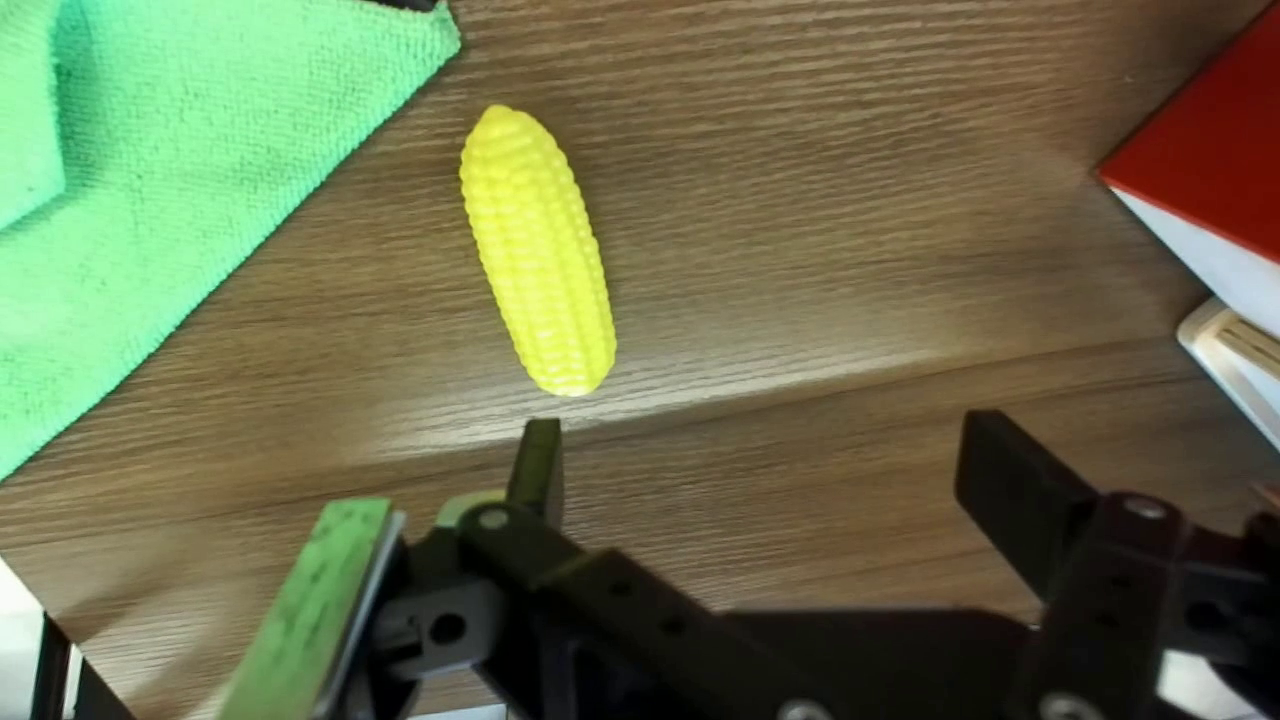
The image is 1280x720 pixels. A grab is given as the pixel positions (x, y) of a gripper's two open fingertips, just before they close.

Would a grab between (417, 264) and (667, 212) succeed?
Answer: Yes

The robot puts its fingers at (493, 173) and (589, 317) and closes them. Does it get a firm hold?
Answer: No

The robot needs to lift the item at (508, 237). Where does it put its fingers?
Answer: [[459, 270], [631, 229]]

